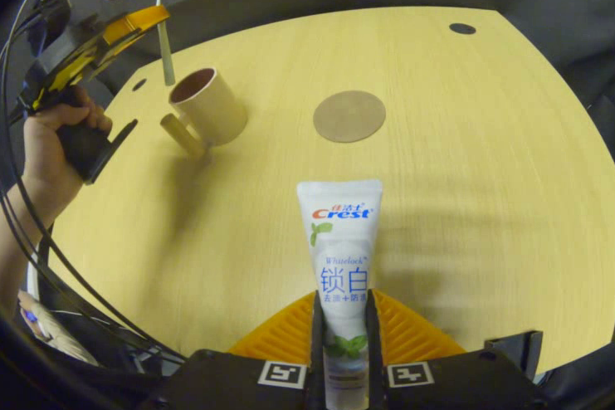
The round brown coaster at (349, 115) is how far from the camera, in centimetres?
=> approx. 33.6 cm
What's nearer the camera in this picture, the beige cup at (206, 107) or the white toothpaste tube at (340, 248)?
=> the white toothpaste tube
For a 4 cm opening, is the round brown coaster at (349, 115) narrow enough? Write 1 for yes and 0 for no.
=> 0
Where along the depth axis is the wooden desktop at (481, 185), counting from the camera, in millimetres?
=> approx. 262 mm
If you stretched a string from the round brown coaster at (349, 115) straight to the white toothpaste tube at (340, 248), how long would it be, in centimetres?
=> approx. 24.8 cm
